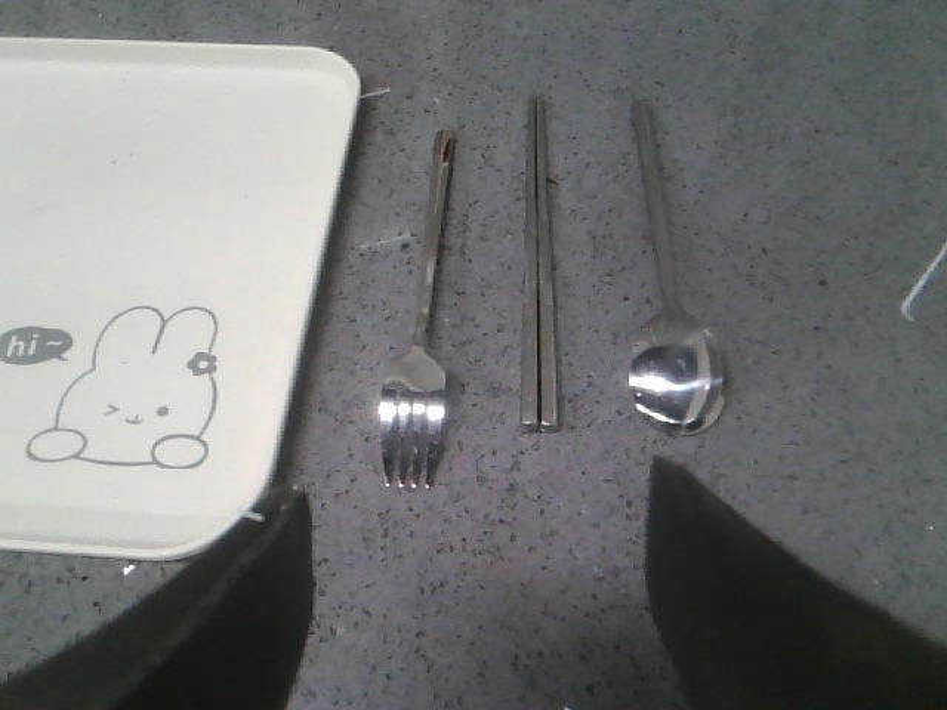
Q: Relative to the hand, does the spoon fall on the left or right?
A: right
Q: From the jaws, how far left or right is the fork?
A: left 0.026 meters
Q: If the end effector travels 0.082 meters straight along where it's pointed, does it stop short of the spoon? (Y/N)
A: Y
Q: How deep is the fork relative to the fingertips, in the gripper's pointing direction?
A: 0.151 meters
